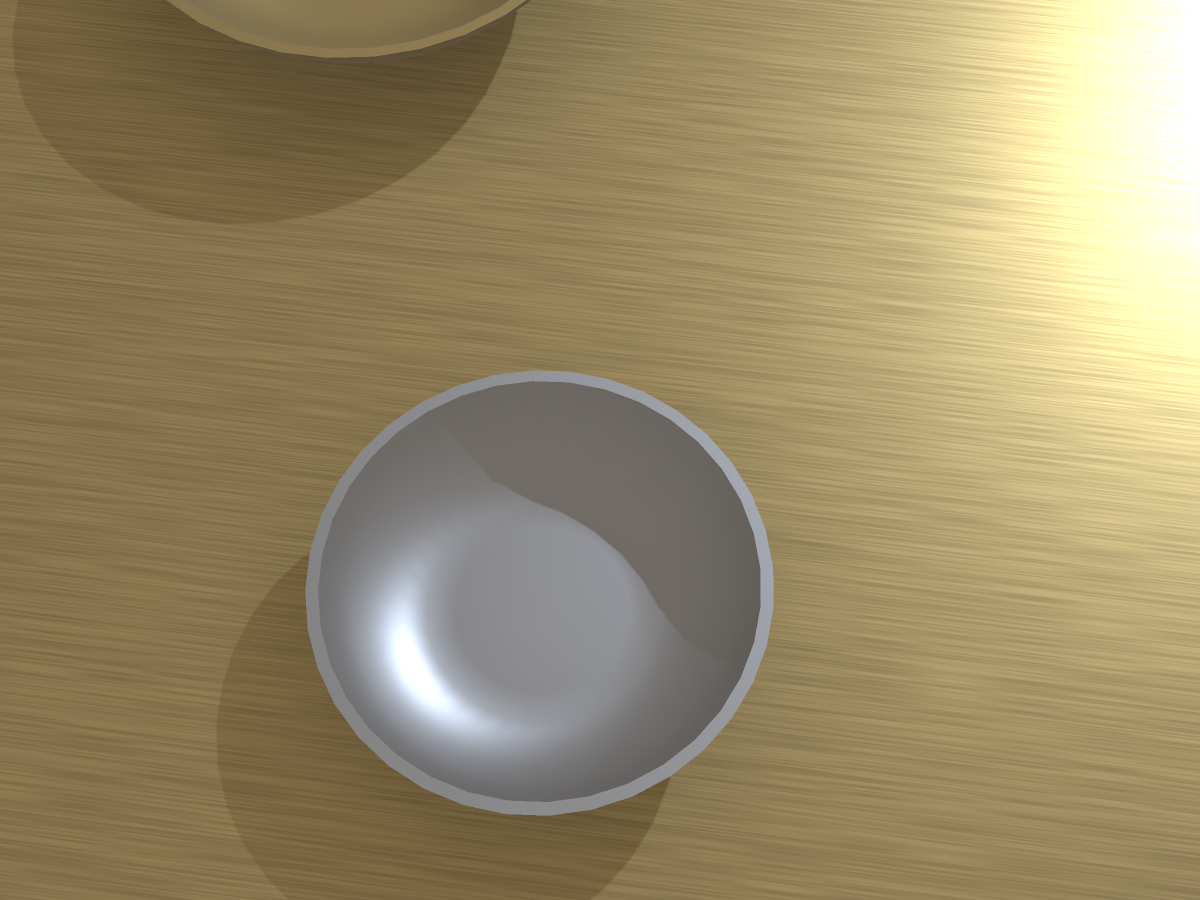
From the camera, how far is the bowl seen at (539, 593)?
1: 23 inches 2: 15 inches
2: 15 inches
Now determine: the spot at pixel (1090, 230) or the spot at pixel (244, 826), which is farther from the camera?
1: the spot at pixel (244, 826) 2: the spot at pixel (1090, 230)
2: the spot at pixel (1090, 230)
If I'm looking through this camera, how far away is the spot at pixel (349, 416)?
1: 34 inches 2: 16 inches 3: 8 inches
2: 16 inches
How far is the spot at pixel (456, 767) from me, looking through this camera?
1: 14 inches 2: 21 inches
1: 14 inches
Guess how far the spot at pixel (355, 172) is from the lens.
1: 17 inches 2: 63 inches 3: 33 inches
1: 17 inches
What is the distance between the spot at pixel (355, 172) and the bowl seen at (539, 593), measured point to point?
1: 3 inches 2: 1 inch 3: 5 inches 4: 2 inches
3: 5 inches
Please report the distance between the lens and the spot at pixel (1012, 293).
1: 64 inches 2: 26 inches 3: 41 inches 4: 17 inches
4: 17 inches
